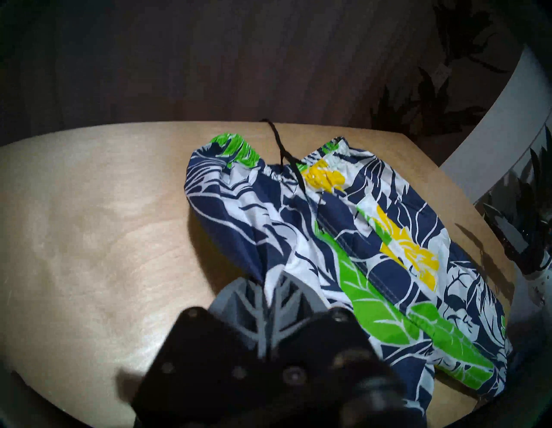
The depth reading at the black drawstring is 36.4 centimetres.
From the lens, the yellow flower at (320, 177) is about 32.3 centimetres away.
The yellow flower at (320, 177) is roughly 5.7 centimetres across.
